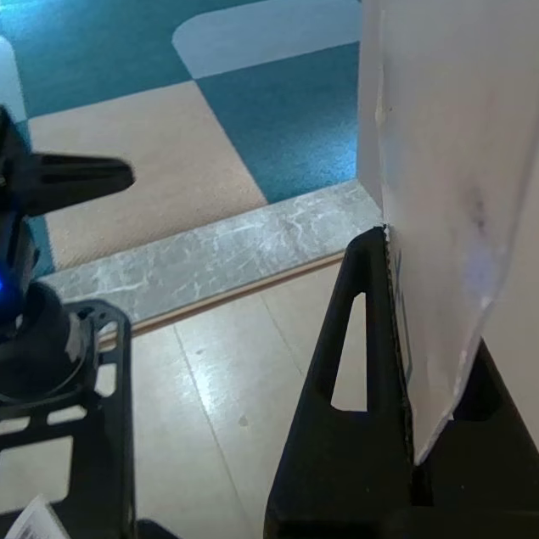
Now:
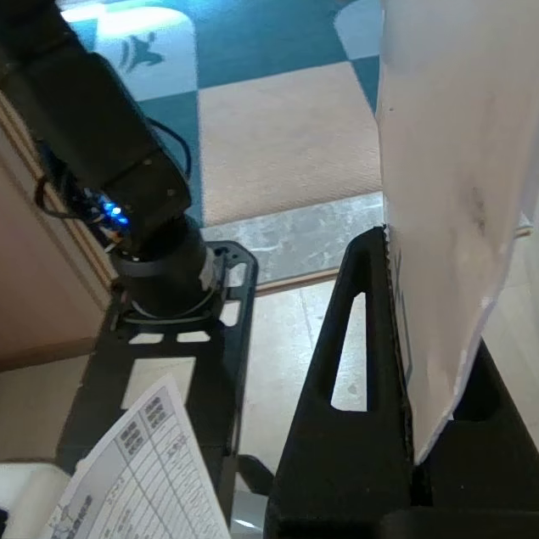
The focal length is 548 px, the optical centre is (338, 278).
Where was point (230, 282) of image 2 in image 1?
[101, 346]
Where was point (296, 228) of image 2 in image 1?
[160, 261]
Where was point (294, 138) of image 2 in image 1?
[144, 165]
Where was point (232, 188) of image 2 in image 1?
[82, 225]
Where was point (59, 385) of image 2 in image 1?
out of view
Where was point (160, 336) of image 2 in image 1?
[26, 420]
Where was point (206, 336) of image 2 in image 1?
[82, 411]
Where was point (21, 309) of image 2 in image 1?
out of view
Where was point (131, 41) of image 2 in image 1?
out of view
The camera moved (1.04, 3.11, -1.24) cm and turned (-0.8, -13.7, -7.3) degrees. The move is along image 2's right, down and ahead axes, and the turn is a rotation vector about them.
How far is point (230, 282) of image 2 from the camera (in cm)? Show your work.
Same point in image 1: (101, 346)
Lens distortion: small
Corrected for the turn = (101, 346) rotated by (0.8, 13.7, 7.3) degrees = (239, 313)
Parallax in y = 313 - 282 = 31 px
Pixels from centre = 313 - 278 = 35 px
Depth = (focal length * move down - pixels from centre * move ahead) / parallax = (548 * 3.11 - 35 * (-1.24)) / 31 = (1704.28 - (-43.4)) / 31 = 1747.68 / 31 = 56.4 cm
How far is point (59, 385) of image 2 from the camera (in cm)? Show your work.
Same point in image 1: out of view, so can't triangulate
Depth: about 114.9 cm
